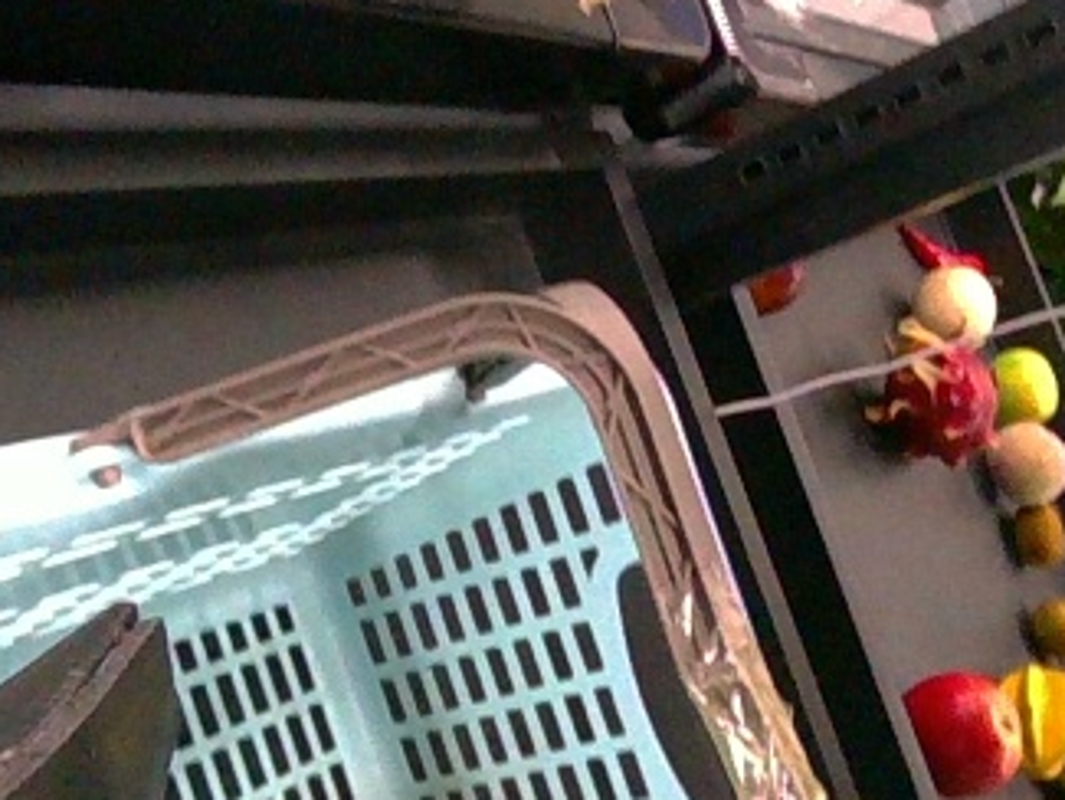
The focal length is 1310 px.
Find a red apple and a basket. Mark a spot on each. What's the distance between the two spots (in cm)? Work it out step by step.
Red apple: at (961, 719), depth ≈ 98.6 cm
Basket: at (381, 549), depth ≈ 58.2 cm
Difference across the image ≈ 41.5 cm
Depth difference = 98.6 - 58.2 = 40.4 cm
Distance = sqrt(difference across the image^2 + depth difference^2) = sqrt(41.5^2 + 40.4^2) = 57.9 cm
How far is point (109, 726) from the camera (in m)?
0.088
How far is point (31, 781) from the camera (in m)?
0.077
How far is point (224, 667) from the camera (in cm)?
55.6
